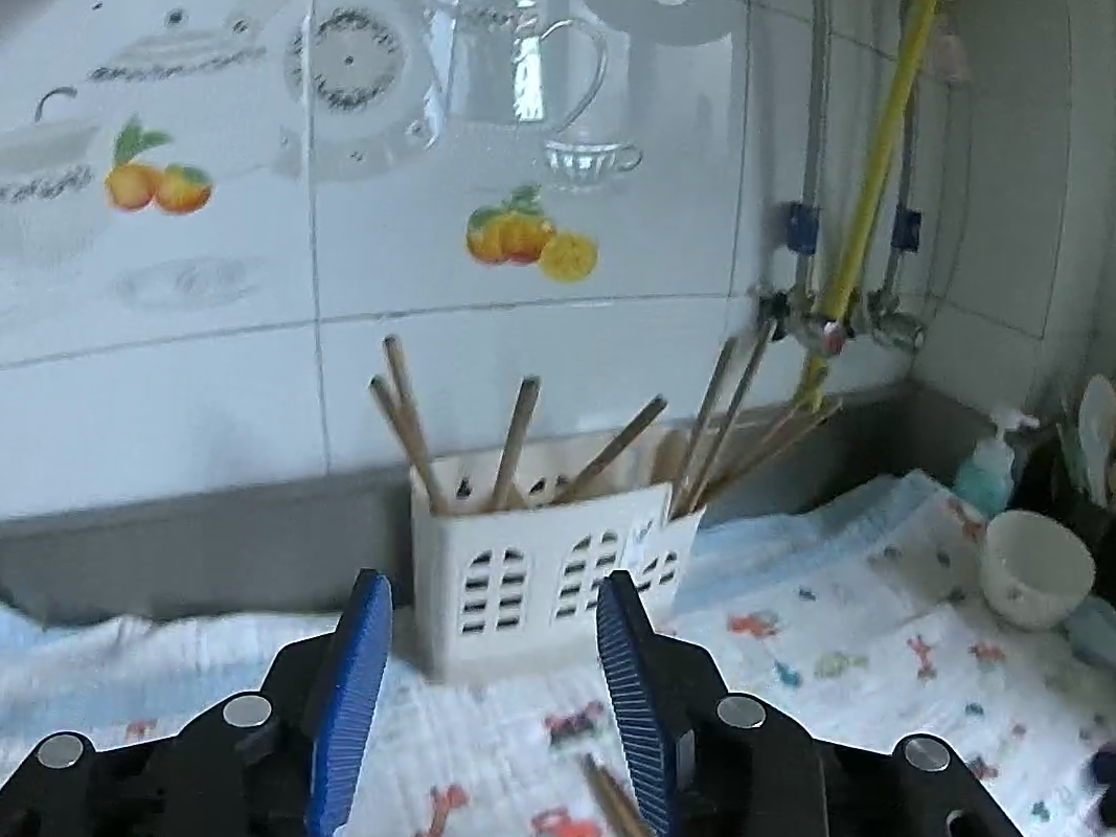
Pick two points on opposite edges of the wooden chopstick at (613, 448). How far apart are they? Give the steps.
Physical span: about 8.2 cm
Edge pixels: (557, 504), (664, 399)
Span in pixels = sqrt((664 - 557)^2 + (504 - 399)^2) = 150 px
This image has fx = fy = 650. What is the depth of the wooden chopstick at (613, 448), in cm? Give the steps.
Distance = focal length * physical span / span in pixels = 650 * 8.2 / 150 = 35.5 cm
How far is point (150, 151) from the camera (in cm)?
31.1
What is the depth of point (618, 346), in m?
0.48
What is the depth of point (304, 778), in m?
0.07
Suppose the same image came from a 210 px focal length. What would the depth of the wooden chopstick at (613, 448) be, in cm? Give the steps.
Distance = focal length * physical span / span in pixels = 210 * 8.2 / 150 = 11.5 cm
